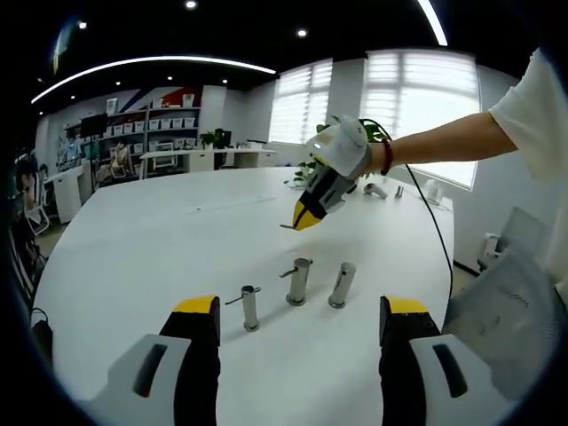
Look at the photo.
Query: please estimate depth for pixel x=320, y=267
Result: It's roughly 1.0 feet from the lens.
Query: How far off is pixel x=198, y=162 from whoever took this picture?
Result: 8.2 feet from the camera.
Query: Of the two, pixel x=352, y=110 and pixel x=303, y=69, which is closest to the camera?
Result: That would be pixel x=352, y=110.
